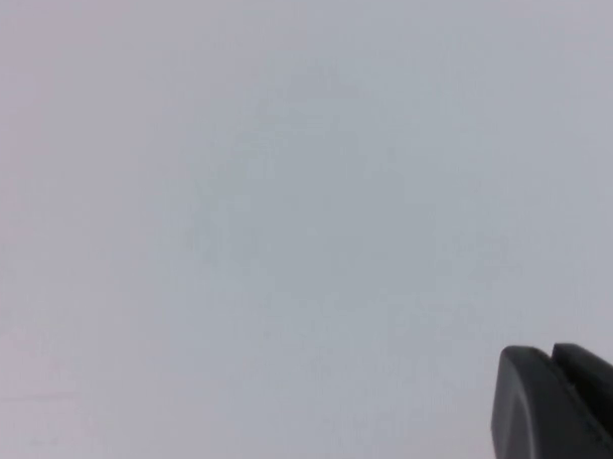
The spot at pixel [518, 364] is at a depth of 10.2cm.
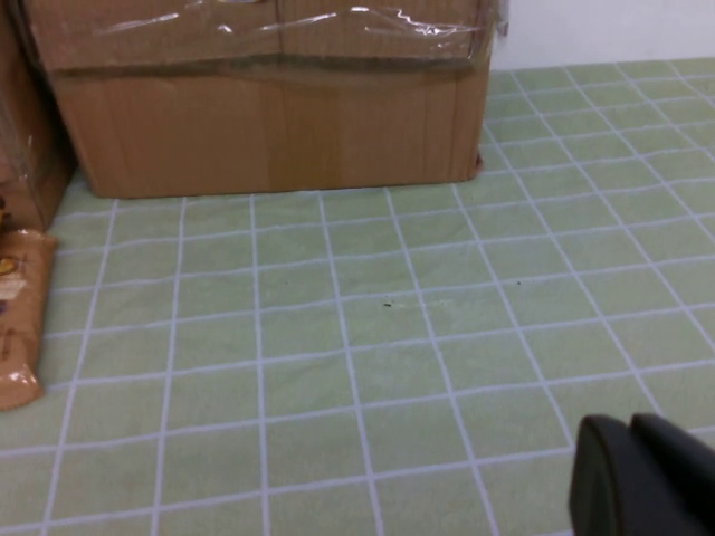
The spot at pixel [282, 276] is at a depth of 43.4cm.
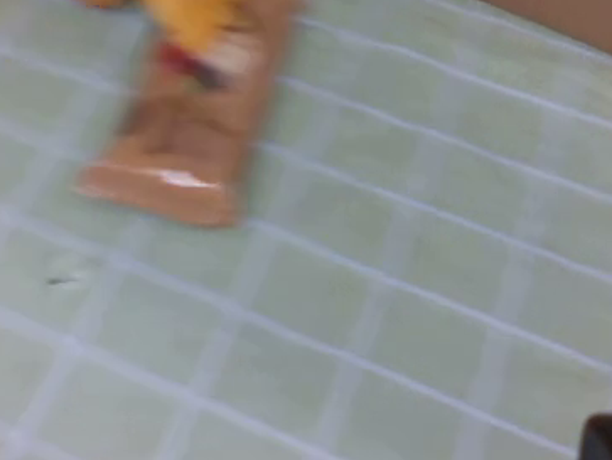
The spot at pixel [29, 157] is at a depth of 42.1cm.
